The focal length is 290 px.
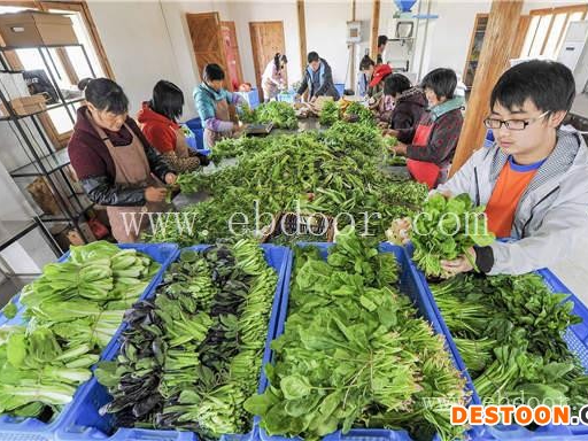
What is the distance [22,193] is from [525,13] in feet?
48.5

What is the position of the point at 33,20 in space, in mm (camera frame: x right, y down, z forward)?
(-2858, -2209, 3295)

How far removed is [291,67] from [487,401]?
529 inches

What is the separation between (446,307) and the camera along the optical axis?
150cm

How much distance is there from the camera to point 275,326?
146 cm

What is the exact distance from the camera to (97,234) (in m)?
4.35

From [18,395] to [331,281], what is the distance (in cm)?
137

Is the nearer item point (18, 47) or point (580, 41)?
point (18, 47)

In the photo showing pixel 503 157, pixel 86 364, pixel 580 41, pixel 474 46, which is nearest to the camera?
pixel 86 364

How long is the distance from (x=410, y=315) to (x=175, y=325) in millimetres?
1152

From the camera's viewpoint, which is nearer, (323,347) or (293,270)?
(323,347)

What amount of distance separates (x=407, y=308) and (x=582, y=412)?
74 centimetres

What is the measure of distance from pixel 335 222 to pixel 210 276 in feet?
3.12

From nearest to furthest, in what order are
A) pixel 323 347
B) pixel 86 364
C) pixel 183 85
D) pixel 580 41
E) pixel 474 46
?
pixel 323 347, pixel 86 364, pixel 580 41, pixel 183 85, pixel 474 46

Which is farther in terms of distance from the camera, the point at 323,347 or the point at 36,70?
the point at 36,70

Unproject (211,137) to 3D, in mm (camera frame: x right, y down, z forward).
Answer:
(-1244, -1272, 4464)

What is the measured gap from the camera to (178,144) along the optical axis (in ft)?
11.5

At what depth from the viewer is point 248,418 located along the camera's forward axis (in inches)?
47.8

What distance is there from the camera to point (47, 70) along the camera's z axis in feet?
12.2

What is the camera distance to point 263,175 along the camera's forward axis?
2.55 m

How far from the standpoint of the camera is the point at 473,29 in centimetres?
1048

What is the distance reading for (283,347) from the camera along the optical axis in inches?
48.5

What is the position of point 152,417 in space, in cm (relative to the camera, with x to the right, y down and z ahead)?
(-61, 85, 127)
